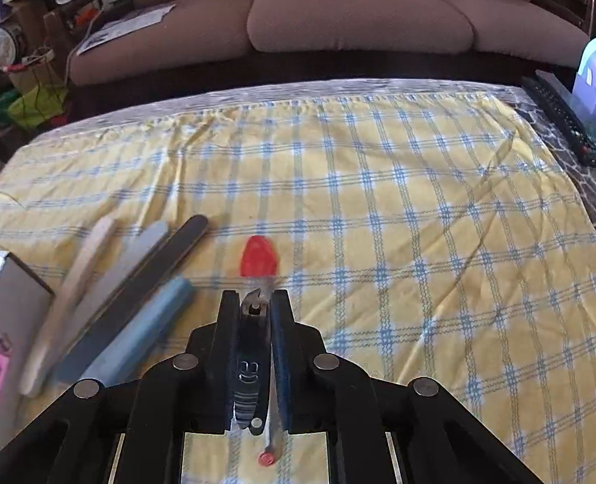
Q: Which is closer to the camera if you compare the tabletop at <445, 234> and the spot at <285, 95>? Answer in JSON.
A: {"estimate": "tabletop at <445, 234>"}
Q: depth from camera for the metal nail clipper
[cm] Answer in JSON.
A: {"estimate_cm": 10.4}
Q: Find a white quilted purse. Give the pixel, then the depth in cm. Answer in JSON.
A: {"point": null, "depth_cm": null}
